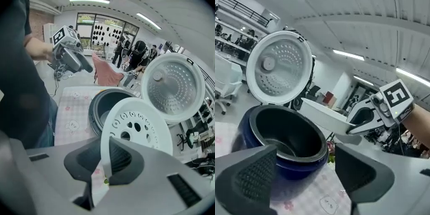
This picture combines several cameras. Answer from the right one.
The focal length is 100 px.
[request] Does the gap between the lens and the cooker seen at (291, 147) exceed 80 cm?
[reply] No
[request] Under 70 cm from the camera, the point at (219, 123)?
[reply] Yes
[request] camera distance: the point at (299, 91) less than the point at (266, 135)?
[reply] No
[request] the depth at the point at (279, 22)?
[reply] 269 cm
